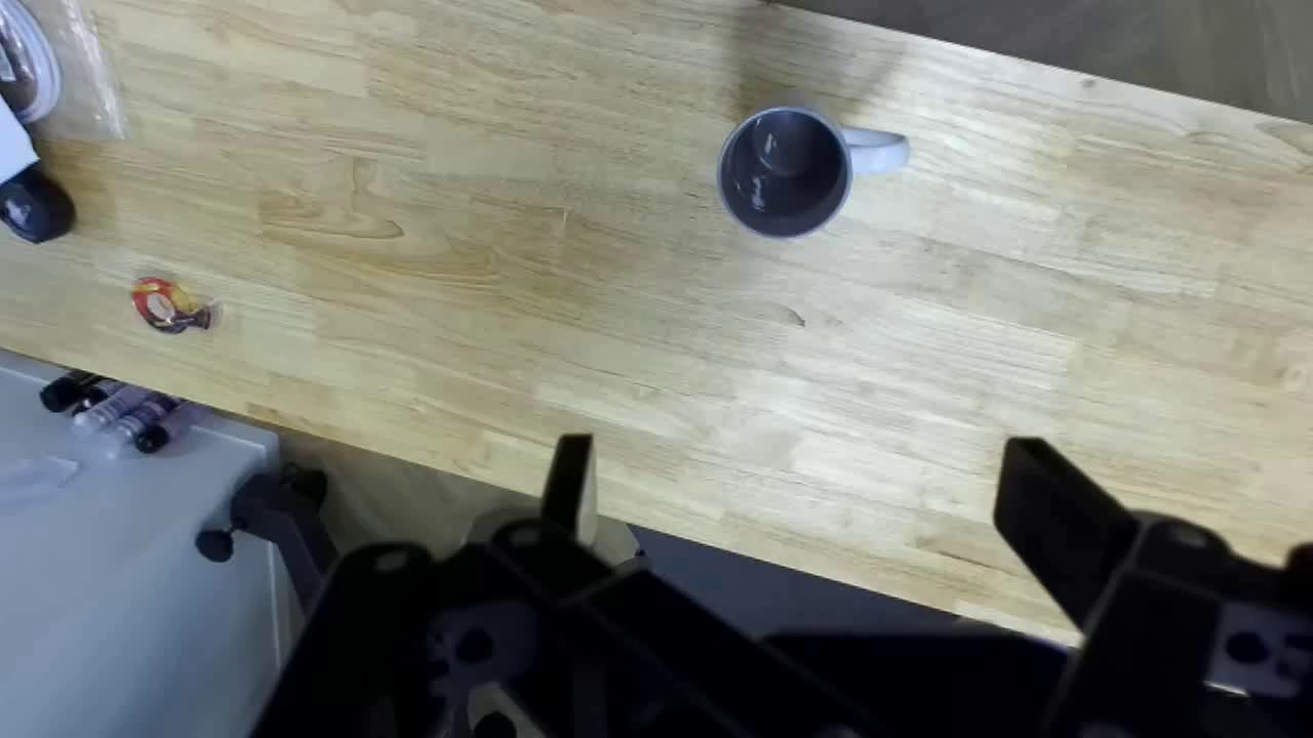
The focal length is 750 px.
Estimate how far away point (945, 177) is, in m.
0.58
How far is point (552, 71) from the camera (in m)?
0.59
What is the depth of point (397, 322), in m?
0.74
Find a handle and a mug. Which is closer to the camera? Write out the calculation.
Handle: pixel (882, 150), depth ≈ 47.8 cm
Mug: pixel (791, 162), depth ≈ 58.2 cm
Depths: 47.8 < 58.2
Answer: handle
